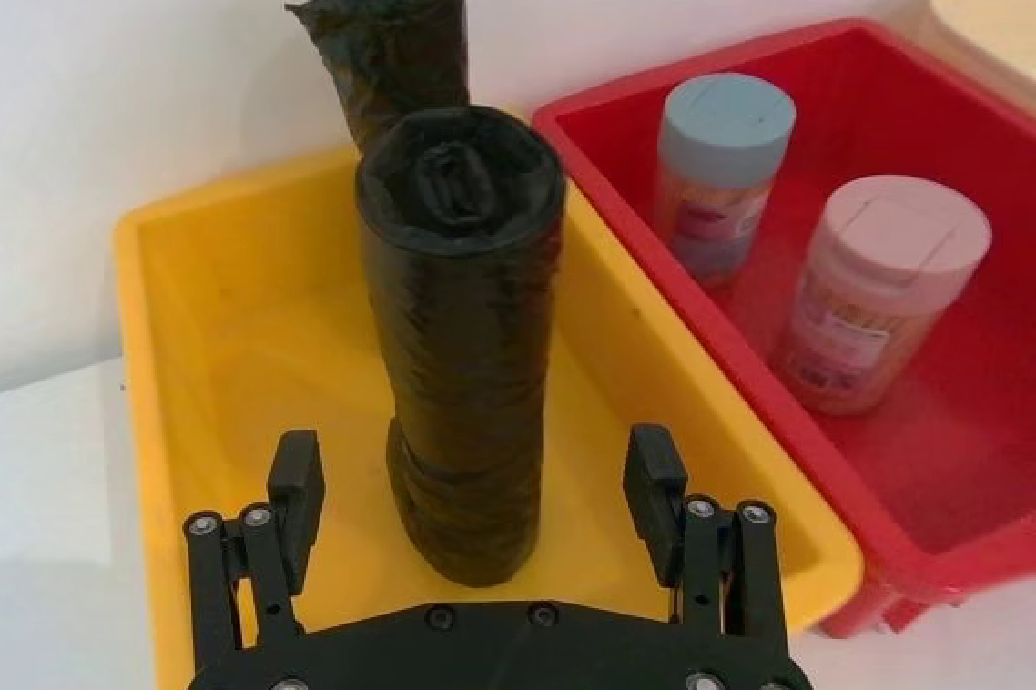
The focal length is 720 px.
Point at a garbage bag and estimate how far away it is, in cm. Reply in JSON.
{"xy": [386, 22], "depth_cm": 21.1}
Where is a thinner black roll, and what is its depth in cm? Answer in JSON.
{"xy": [459, 190], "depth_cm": 14.3}
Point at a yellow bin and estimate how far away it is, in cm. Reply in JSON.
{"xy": [244, 312], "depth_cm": 34.6}
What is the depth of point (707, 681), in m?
0.104
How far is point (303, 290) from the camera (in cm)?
34.9
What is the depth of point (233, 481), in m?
0.293
